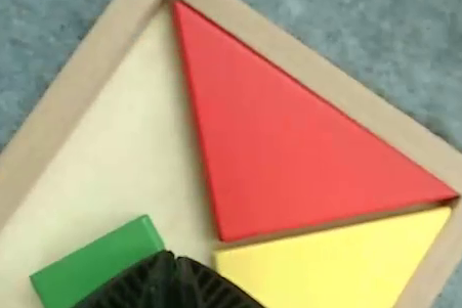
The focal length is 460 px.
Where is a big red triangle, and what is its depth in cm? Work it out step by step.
Position in the image: (291, 163)
Edges: (220, 235), (317, 96)
Span in pixels = sqrt((317 - 220)^2 + (235 - 96)^2) = 169 px
Real span ≈ 4.7 cm
Distance = focal length * real span / span in pixels = 460 * 4.7 / 169 = 12.8 cm
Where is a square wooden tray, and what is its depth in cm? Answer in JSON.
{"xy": [102, 154], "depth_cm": 12.7}
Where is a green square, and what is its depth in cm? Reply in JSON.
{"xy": [68, 280], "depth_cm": 12.0}
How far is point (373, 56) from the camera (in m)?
0.14
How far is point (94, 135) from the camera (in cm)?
12.6
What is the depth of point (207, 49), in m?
0.12
